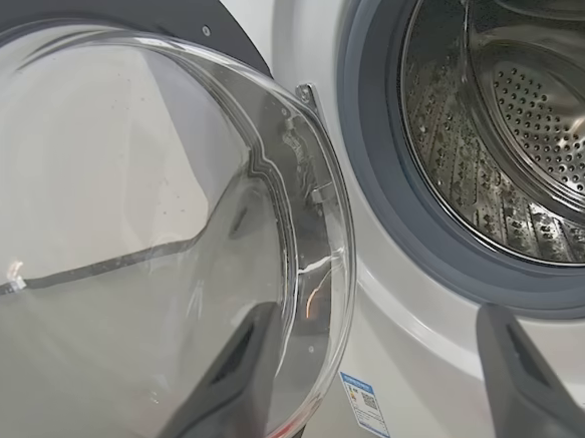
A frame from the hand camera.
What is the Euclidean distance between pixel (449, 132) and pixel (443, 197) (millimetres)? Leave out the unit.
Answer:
172
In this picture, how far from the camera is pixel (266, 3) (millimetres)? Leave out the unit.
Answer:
447
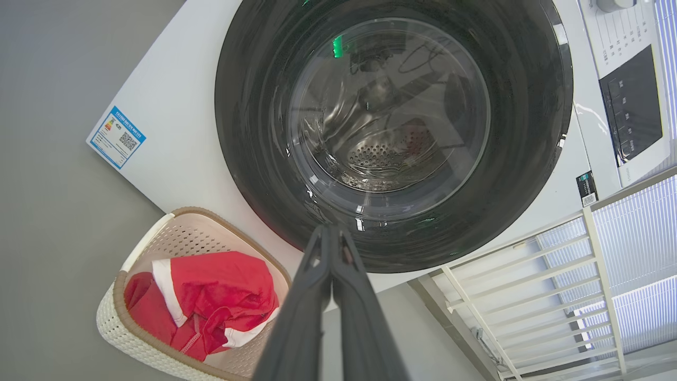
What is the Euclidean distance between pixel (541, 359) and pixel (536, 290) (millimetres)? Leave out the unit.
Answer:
652
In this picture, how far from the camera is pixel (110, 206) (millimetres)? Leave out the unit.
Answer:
434
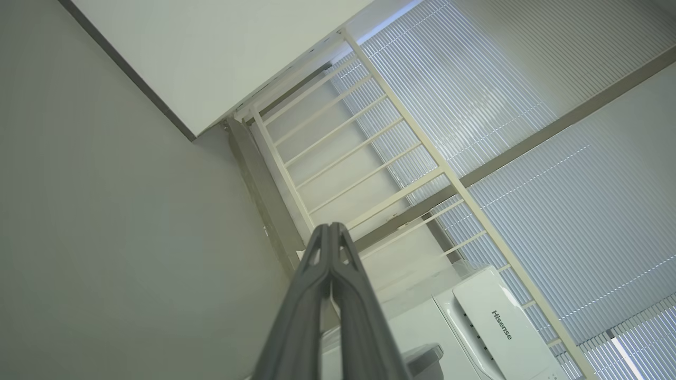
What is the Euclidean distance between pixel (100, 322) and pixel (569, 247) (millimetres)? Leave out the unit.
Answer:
1660
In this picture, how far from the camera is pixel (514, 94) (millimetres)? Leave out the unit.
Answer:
1240
